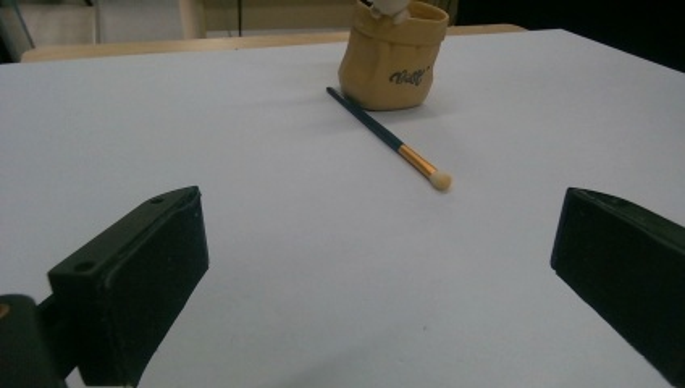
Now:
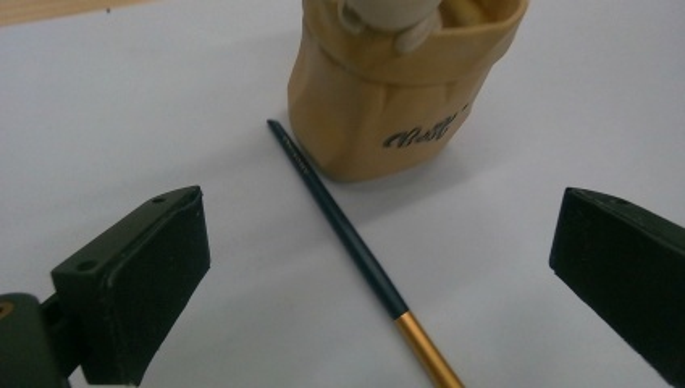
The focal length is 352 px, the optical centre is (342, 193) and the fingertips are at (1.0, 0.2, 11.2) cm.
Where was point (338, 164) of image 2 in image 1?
[366, 93]
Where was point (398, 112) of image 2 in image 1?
[395, 59]
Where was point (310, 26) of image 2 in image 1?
[356, 25]
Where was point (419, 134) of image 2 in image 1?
[406, 76]
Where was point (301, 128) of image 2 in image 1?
[346, 81]
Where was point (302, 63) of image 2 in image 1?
[349, 49]
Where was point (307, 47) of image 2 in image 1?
[352, 38]
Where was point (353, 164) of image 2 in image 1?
[374, 91]
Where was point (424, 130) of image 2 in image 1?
[408, 73]
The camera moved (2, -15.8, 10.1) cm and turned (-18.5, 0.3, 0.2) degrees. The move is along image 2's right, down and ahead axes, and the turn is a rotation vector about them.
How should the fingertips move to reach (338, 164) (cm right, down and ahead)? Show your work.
Same point in image 1: (366, 93)
Lens distortion: small
Without the rotation = (366, 93) rotated by (18.5, -0.3, -0.2) degrees = (367, -48)
Parallax in y = -48 - 164 = -212 px
Pixels from centre = -48 - 193 = -241 px
Depth = (focal length · move down - pixels from centre · move ahead) / parallax = (352 · (-15.8) - (-241) · 10.1) / (-212) = (-5561.6 - (-2434.1)) / (-212) = -3127.5 / (-212) = 14.8 cm
Right of the camera = (x - centre x) · depth / focal length = (338 - 342) · 14.8 / 352 = -0.2 cm
Down from the camera = (y - centre y) · depth / focal length = (164 - 193) · 14.8 / 352 = -1.2 cm
From the fingertips = (right, down, depth) - fingertips = (-0.2, -1.2, 14.8) - (1.0, 0.2, 11.2) = (-1.2, -1.4, 3.6) cm
Is that point where the fingertips would close? no
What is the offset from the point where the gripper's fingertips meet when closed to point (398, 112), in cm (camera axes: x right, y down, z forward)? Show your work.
Same point in image 1: (395, 59)
Lens distortion: small
Without the rotation = (395, 59) rotated by (18.5, -0.3, -0.2) degrees = (403, -96)
Parallax in y = -96 - 112 = -208 px
Pixels from centre = -96 - 193 = -289 px
Depth = (focal length · move down - pixels from centre · move ahead) / parallax = (352 · (-15.8) - (-289) · 10.1) / (-208) = (-5561.6 - (-2918.9)) / (-208) = -2642.7 / (-208) = 12.7 cm
Right of the camera = (x - centre x) · depth / focal length = (398 - 342) · 12.7 / 352 = 2.0 cm
Down from the camera = (y - centre y) · depth / focal length = (112 - 193) · 12.7 / 352 = -2.9 cm
From the fingertips = (right, down, depth) - fingertips = (2.0, -2.9, 12.7) - (1.0, 0.2, 11.2) = (1.0, -3.1, 1.5) cm
Is that point where the fingertips would close? no
